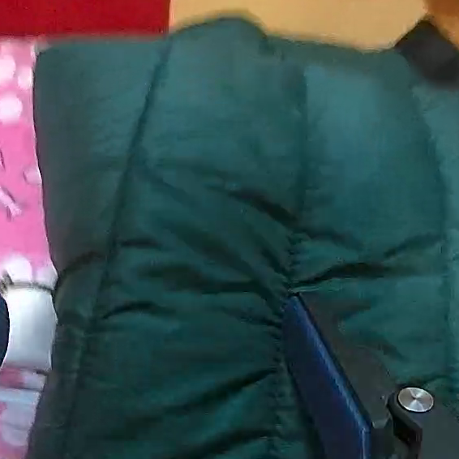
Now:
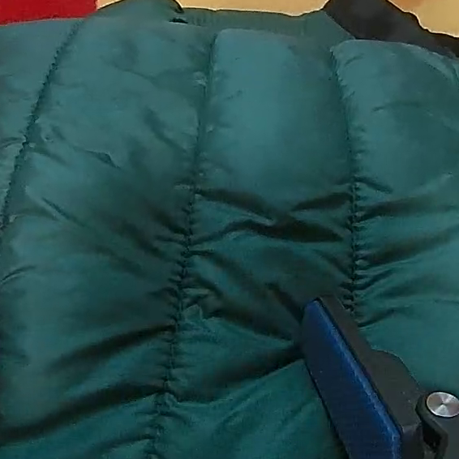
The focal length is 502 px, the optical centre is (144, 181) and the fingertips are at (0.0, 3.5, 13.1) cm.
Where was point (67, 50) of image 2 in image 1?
[164, 71]
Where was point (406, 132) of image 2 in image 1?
out of view
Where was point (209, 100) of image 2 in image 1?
[307, 136]
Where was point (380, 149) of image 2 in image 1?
out of view
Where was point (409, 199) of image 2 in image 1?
out of view
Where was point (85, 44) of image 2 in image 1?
[181, 66]
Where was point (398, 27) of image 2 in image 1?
out of view
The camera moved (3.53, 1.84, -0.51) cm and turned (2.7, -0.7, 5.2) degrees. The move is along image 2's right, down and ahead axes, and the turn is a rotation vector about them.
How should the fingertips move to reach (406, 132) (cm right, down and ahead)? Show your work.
In image 1: out of view, so can't triangulate
Depth by eye ≈ 14.0 cm
Right of the camera ≈ 8.2 cm
Down from the camera ≈ -1.5 cm
Offset = (right, down, depth) − fingertips = (8.2, -1.5, 14.0) − (0.0, 3.5, 13.1) = (8.2, -5.0, 0.9) cm
Between the fingers? no
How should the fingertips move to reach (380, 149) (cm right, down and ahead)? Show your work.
In image 1: out of view, so can't triangulate
Depth by eye ≈ 13.6 cm
Right of the camera ≈ 7.0 cm
Down from the camera ≈ -0.9 cm
Offset = (right, down, depth) − fingertips = (7.0, -0.9, 13.6) − (0.0, 3.5, 13.1) = (7.0, -4.4, 0.5) cm
Between the fingers? no
